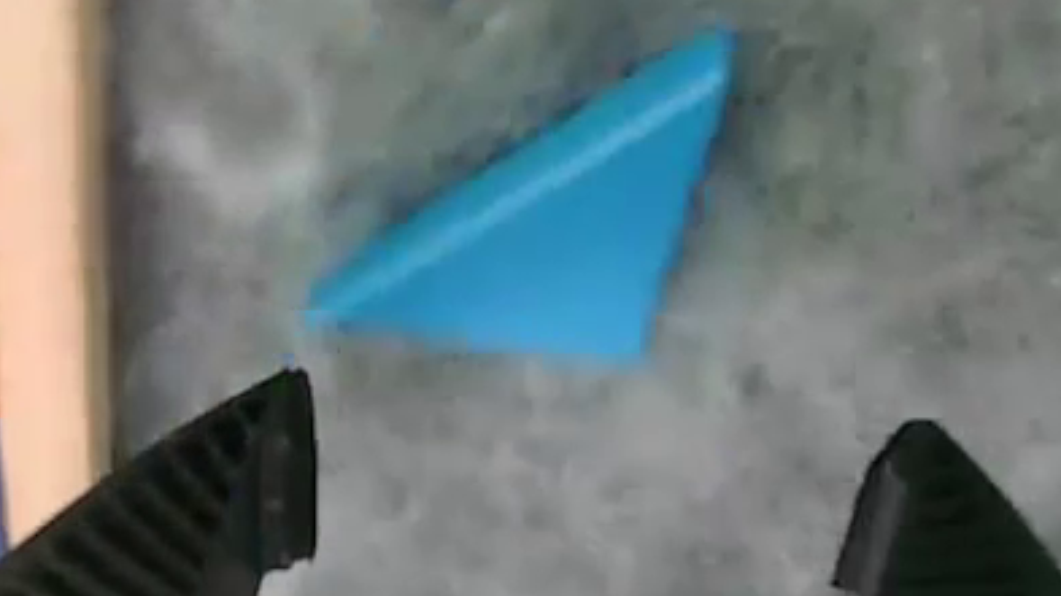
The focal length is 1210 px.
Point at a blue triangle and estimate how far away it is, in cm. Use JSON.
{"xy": [557, 241], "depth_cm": 11.7}
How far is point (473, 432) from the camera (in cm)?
14.1
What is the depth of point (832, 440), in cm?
13.9
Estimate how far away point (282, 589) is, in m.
0.16
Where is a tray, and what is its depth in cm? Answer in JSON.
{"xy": [55, 66], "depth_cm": 10.8}
